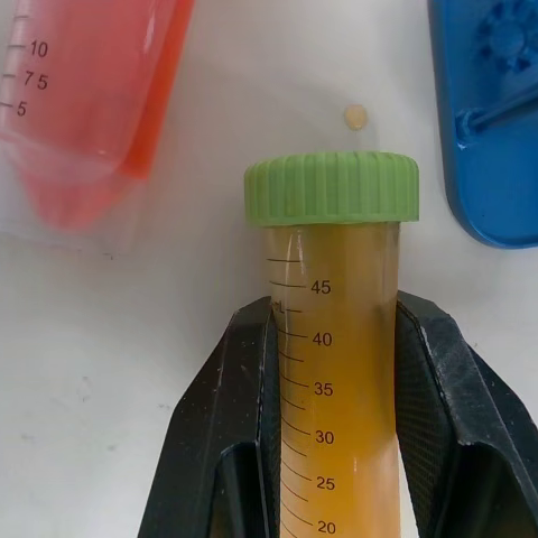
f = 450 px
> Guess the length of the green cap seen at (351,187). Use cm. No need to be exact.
3 centimeters
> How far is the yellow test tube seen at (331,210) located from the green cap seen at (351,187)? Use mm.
5 millimeters
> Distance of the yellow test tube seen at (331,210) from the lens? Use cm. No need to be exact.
8 centimeters
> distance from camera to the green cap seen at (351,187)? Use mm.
77 millimeters
